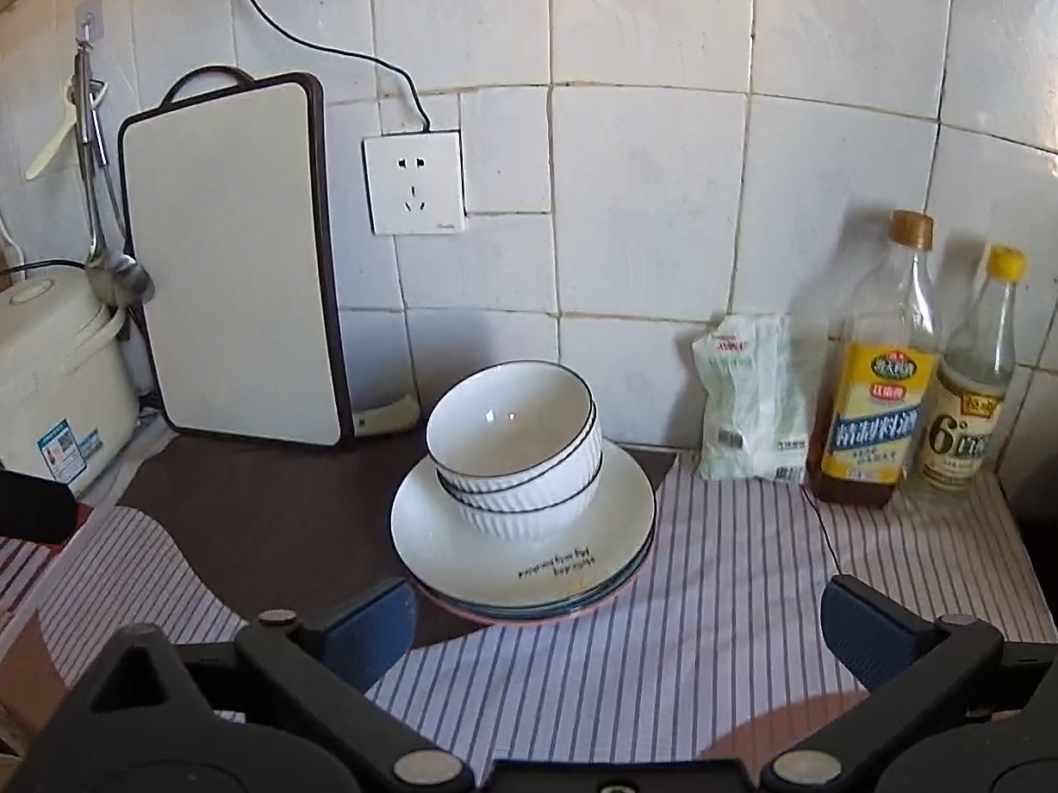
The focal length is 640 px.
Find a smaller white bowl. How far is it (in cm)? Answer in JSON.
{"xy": [508, 422], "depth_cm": 45.5}
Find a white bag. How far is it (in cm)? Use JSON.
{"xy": [762, 375], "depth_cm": 53.0}
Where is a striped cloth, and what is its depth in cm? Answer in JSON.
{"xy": [714, 640], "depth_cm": 42.7}
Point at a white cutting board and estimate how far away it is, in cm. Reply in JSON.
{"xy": [227, 170], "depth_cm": 47.0}
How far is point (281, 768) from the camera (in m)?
0.051
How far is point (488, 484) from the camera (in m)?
0.395
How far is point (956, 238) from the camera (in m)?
0.456
